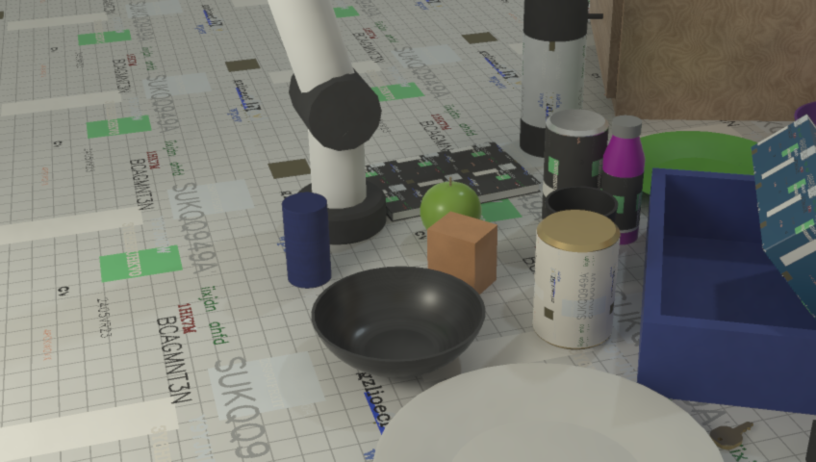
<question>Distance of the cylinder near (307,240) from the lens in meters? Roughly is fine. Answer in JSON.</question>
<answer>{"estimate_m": 1.11}</answer>
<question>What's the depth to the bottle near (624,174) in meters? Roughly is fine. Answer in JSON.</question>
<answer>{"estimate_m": 1.16}</answer>
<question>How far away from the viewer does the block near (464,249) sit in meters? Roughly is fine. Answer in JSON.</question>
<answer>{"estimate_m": 1.09}</answer>
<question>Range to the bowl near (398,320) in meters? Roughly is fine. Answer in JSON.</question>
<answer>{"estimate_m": 1.07}</answer>
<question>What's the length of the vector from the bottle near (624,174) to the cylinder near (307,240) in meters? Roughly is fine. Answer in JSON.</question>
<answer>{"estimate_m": 0.33}</answer>
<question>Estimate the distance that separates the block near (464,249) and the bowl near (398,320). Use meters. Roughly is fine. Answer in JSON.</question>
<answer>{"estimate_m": 0.09}</answer>
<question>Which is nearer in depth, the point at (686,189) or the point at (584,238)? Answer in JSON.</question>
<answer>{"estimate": "point at (584,238)"}</answer>
